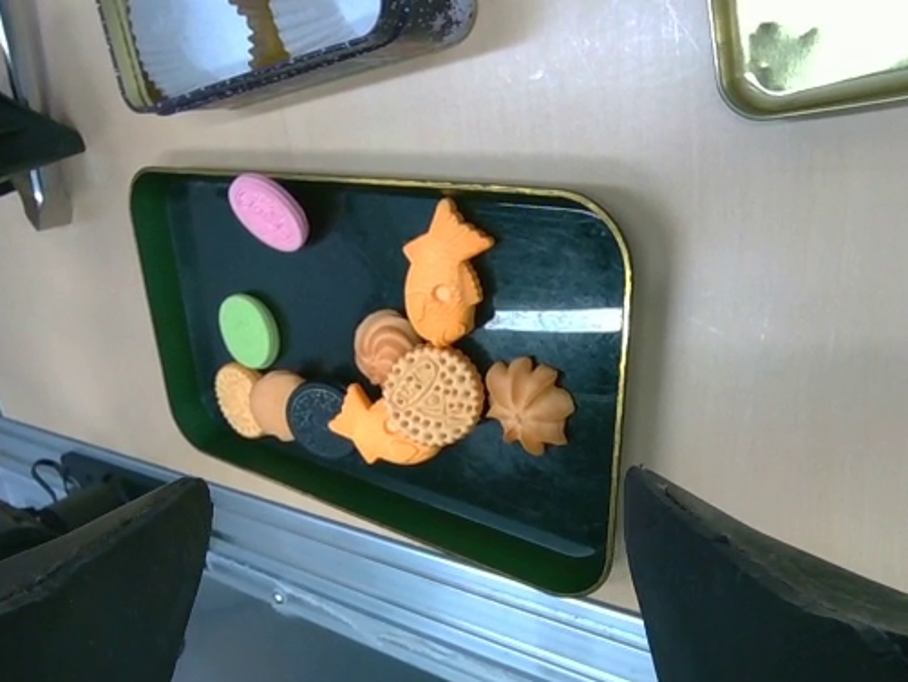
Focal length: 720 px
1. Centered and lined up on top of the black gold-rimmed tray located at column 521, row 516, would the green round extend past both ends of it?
no
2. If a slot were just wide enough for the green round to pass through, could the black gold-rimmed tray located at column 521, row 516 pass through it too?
no
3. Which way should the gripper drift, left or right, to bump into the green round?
left
